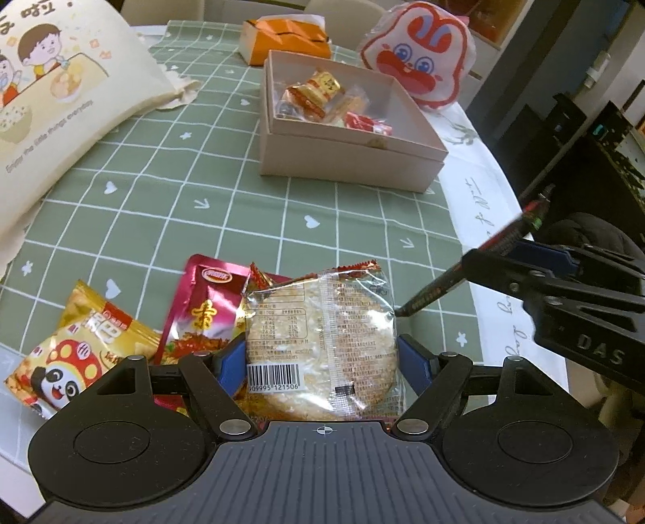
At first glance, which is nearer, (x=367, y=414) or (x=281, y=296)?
(x=367, y=414)

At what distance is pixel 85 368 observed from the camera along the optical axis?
13.4 centimetres

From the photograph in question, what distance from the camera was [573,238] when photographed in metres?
0.520

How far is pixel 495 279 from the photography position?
5.19 inches

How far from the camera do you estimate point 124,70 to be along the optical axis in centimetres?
23.4

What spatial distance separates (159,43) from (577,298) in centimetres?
73.3

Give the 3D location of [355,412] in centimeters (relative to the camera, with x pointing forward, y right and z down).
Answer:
(12.0, 1.4, 6.3)

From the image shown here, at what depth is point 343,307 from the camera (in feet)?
0.466

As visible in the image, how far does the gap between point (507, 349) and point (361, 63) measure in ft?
1.992

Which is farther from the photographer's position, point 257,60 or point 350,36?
point 350,36

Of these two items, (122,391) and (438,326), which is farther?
(438,326)

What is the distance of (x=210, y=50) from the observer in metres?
0.438

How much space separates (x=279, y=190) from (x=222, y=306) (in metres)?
0.137

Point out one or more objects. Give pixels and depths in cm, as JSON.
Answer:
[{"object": "barcode", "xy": [274, 377], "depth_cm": 12.3}, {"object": "counter", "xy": [226, 190], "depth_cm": 26.8}, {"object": "magenta foil snack pouch", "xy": [206, 306], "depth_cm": 19.7}]

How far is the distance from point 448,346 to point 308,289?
170 mm

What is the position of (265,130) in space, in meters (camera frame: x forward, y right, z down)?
(0.266, -0.055, -0.131)

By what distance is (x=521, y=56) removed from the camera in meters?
1.889

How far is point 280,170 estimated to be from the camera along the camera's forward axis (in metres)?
0.289
